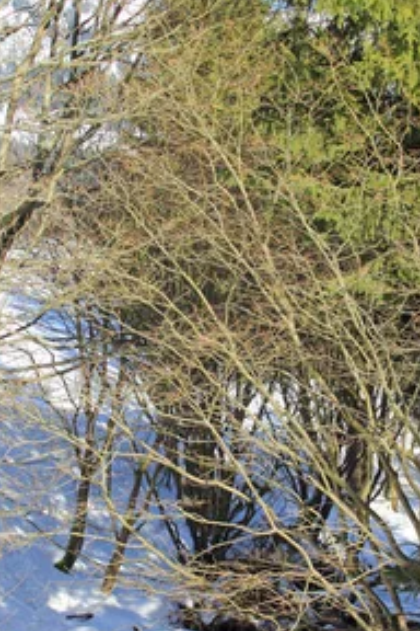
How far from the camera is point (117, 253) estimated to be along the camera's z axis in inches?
550

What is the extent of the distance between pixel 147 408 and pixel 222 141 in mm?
2958

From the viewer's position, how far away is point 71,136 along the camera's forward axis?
1631 cm

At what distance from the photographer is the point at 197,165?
549 inches

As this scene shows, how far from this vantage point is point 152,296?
47.0ft

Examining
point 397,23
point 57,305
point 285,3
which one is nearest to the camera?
point 397,23

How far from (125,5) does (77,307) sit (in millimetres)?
4662

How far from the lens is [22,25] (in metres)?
15.7

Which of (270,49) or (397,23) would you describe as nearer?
(397,23)

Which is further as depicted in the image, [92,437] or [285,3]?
[92,437]

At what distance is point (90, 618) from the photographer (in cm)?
1661

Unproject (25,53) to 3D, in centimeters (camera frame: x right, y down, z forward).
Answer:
(-251, -354, 1765)

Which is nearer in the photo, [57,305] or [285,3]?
[285,3]

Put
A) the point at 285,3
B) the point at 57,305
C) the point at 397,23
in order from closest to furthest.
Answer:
1. the point at 397,23
2. the point at 285,3
3. the point at 57,305

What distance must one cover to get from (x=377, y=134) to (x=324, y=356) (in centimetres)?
207

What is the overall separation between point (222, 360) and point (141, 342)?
11.3ft

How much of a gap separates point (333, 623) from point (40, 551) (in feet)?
15.4

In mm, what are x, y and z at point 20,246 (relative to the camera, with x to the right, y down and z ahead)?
(-2611, -947, 17786)

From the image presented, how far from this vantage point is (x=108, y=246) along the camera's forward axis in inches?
588

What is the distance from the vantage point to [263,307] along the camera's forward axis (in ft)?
40.6

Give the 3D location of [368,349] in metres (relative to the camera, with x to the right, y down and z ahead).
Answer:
(1.44, 0.31, 11.52)

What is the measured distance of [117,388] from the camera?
15089mm

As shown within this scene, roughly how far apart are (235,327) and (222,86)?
8.12 feet
